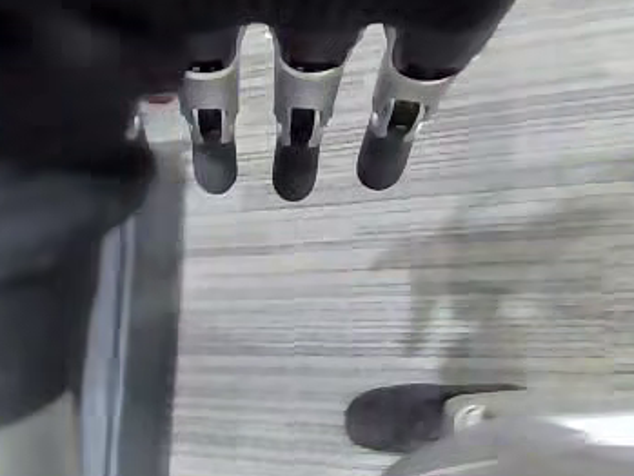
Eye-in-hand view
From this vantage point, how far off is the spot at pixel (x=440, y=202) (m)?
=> 0.621 m
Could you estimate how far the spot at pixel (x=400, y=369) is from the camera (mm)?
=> 590 mm
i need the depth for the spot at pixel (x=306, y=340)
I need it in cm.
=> 60.9 cm
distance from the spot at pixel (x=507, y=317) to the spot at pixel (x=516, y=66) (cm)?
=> 26.4 cm
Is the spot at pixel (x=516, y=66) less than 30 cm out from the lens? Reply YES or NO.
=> NO
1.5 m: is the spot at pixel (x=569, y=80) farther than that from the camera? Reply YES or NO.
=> NO
